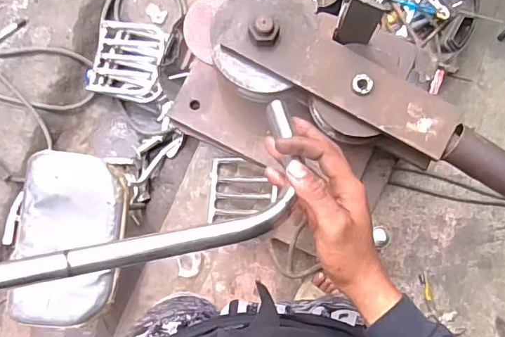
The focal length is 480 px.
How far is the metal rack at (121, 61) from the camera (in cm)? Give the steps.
Endpoints: (132, 22), (123, 101)
Real span ≈ 25.8 cm
Span in pixels = √((132 - 123)² + (101 - 22)²) = 80 px
Distance = focal length × real span / span in pixels = 480 × 25.8 / 80 = 154.8 cm
